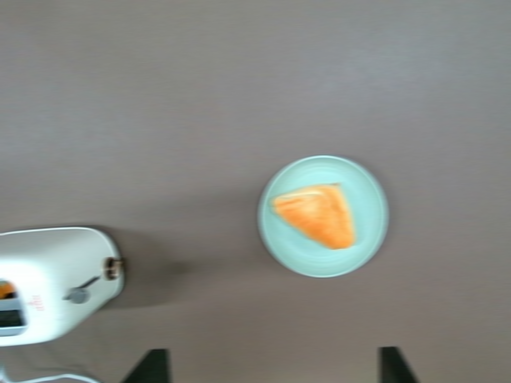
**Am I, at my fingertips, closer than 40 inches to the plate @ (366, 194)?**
yep

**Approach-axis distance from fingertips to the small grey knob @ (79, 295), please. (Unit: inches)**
12.5 inches

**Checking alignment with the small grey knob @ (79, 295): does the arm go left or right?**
left

